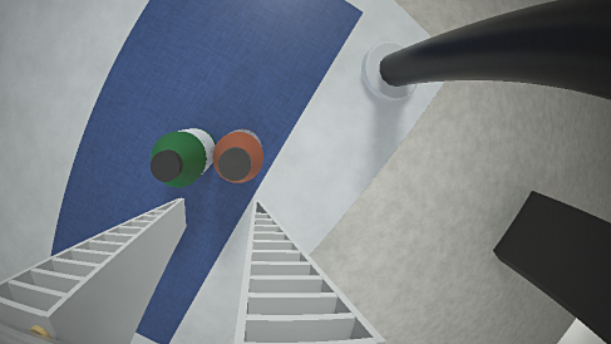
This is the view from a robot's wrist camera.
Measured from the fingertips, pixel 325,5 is 14.5 in away.
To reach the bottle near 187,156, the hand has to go left.
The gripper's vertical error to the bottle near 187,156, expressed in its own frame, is 0.4 in up.
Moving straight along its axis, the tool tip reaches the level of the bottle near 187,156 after 5.5 in.
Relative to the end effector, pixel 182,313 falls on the left.
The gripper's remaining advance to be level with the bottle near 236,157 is 4.4 in.
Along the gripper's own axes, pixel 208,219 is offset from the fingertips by 2.4 in to the left, 4.1 in down and 10.2 in forward.
